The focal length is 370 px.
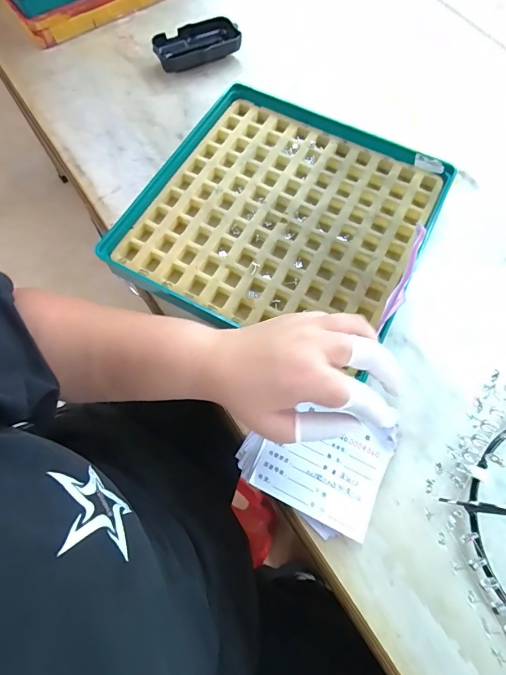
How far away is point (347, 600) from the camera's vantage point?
28.1cm

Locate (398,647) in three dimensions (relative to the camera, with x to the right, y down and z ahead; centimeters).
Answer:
(10.5, 22.4, 26.7)

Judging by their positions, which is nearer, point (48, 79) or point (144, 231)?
point (144, 231)

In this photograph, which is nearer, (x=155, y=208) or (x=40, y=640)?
(x=40, y=640)

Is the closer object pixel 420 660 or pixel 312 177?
pixel 420 660

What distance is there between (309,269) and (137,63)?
377 millimetres

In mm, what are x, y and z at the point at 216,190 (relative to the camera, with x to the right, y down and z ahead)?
(-39, -154, 388)

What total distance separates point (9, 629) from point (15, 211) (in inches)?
57.94

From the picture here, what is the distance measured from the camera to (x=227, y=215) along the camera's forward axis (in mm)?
378

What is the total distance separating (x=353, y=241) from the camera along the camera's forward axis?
0.369 meters

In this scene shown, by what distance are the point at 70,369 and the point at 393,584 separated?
296 mm

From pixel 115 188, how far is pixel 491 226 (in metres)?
0.416

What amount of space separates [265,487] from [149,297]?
0.210 metres

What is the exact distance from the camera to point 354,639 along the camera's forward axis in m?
0.639

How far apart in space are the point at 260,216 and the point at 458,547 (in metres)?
0.340

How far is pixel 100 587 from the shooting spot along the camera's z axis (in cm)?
20.3

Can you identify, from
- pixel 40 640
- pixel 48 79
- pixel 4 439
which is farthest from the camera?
pixel 48 79

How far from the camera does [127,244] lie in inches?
14.37

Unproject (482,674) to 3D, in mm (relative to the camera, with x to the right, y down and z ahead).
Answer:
(163, 239, 262)

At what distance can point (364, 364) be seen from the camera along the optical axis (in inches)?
9.17

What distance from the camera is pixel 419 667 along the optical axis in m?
0.263

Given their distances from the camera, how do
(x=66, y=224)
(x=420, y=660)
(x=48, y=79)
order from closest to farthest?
(x=420, y=660) < (x=48, y=79) < (x=66, y=224)

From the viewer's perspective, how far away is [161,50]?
462mm
